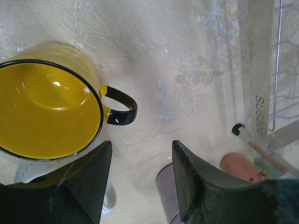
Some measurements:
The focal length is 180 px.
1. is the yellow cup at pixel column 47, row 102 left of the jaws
Yes
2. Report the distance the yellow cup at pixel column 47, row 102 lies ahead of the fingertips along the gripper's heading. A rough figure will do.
0.07 m
